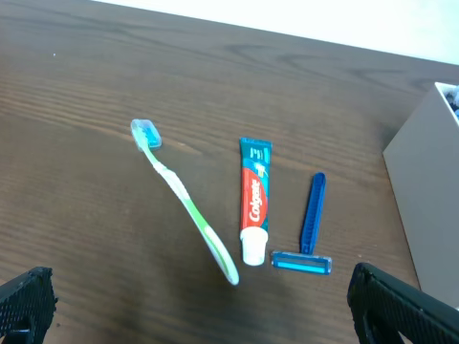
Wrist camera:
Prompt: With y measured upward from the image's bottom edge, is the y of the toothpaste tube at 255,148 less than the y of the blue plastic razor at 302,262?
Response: no

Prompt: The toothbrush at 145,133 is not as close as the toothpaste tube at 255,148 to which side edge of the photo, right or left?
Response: right

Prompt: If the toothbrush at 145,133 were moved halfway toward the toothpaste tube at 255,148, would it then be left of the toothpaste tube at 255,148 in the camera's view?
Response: yes

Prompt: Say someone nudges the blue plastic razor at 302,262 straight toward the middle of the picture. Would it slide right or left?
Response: left

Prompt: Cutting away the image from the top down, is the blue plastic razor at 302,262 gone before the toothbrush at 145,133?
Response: no

